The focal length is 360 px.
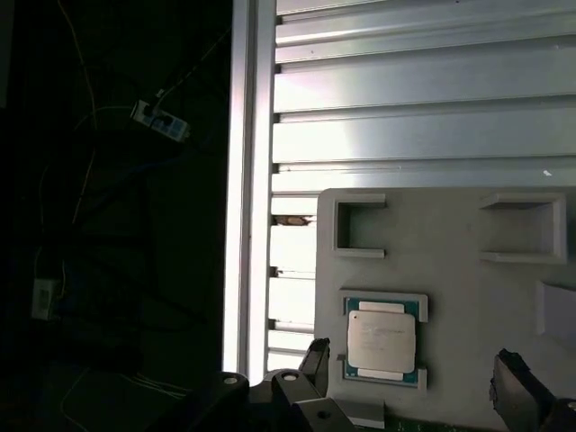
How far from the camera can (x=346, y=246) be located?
0.242m

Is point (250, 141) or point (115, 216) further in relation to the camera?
point (115, 216)

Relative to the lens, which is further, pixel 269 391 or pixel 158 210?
pixel 158 210

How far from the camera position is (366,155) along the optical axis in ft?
0.831

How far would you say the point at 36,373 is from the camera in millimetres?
1252

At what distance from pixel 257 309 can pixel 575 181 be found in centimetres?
22.9

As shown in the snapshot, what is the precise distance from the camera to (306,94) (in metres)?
0.267

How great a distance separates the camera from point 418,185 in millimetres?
244

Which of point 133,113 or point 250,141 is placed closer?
point 250,141

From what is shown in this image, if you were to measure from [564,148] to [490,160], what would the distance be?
0.141 feet

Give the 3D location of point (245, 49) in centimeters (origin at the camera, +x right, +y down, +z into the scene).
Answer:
(-3.2, -13.5, 27.7)

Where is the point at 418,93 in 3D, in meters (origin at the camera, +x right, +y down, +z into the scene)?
(0.092, -0.090, 0.246)

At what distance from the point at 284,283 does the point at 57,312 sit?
1.283m

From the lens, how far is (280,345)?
26.5cm

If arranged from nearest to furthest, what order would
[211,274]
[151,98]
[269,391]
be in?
[269,391] → [211,274] → [151,98]

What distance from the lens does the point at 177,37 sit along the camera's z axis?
1.145m

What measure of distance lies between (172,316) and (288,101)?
986 mm

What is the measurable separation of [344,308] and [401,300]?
0.038 m

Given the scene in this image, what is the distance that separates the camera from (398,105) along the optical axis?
0.817 ft

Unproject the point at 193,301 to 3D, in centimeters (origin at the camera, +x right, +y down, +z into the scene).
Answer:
(-28.4, 24.1, 108.8)

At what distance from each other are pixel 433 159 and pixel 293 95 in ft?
0.368

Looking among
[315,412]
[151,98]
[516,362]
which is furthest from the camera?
[151,98]

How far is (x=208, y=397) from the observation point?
3.99 inches
